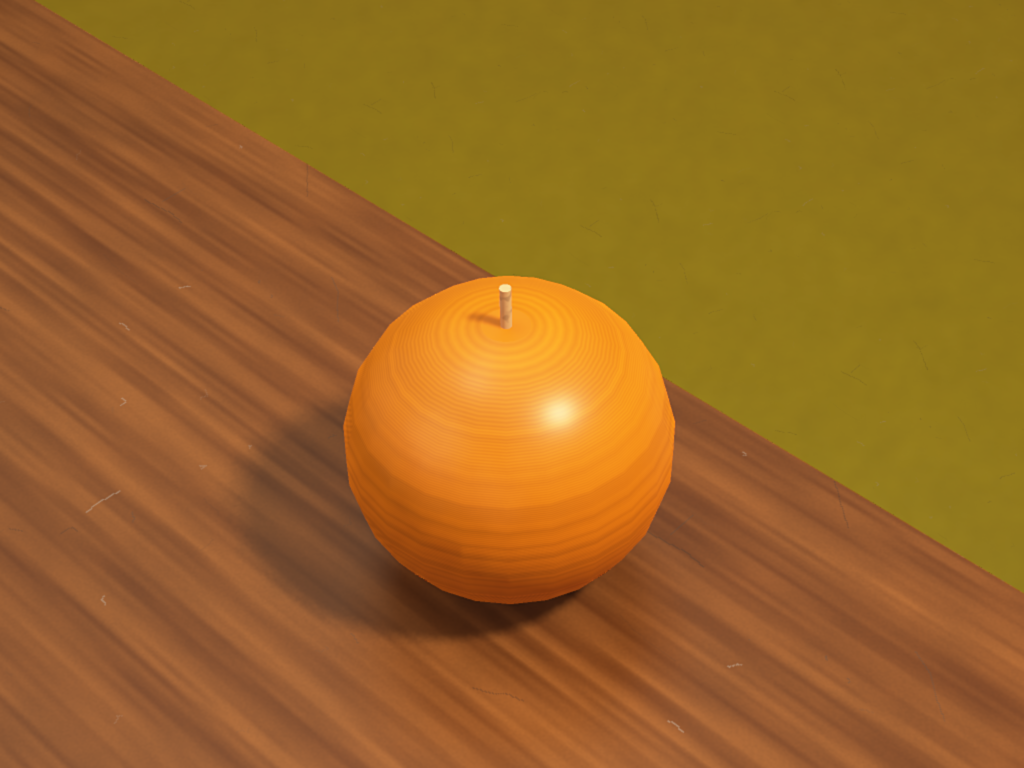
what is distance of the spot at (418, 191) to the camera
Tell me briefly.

I'd estimate 73.2 inches.

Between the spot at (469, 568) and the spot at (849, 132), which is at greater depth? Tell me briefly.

The spot at (849, 132) is the more distant one.

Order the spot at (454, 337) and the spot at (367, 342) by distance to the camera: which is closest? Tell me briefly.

The spot at (454, 337) is nearer.

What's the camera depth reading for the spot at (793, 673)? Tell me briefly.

15.3 inches from the camera.

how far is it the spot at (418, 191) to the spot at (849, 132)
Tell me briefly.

Straight line: 18.6 inches.

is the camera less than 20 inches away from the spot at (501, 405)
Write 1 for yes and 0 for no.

1

